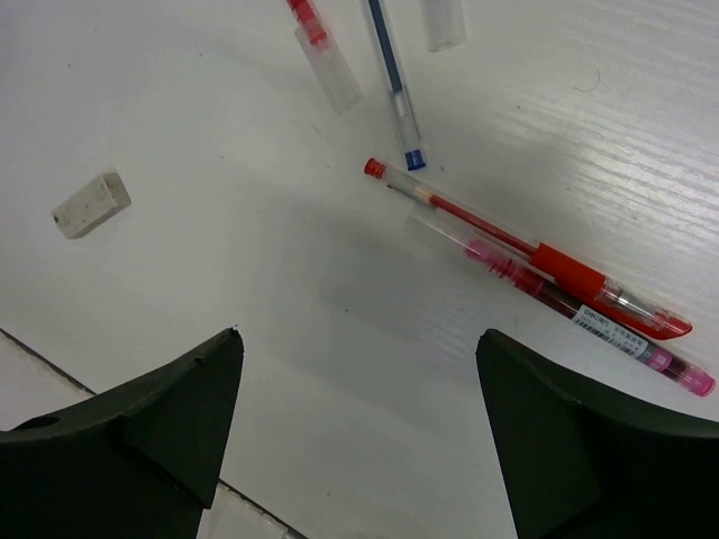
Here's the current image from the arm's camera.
1. Checking: how far is the spot at pixel (606, 67) from the blue pen at (393, 94) (centimeters)? Reply in plain English.
That's roughly 8.3 cm.
2. Can you tell me which is farther away, the blue pen at (393, 94) or the beige eraser at (93, 204)? Reply in plain English.
The beige eraser sits farther back.
3. From this vantage point, how far off is the spot at pixel (383, 94) (centimeters)? Reply in plain English.
19.7 cm from the camera.
4. how far is the spot at pixel (483, 271) from the spot at pixel (239, 448) in real life
Use centimeters. Reply in plain English.
Around 19.0 cm, point to point.
5. Need the camera-distance difference: the spot at pixel (483, 271) minus the spot at pixel (218, 377). Use centimeters. Reply in plain English.
I'd say 7.7 cm.
6. the depth at the spot at pixel (237, 271) (centimeters)? Reply in plain English.
Approximately 24.7 cm.
7. Is the spot at pixel (256, 312) in excess of 48 cm from the lens? Reply YES or NO.
NO
8. Depth to the spot at pixel (606, 67), please. Use centimeters. Reply in plain English.
16.6 cm.
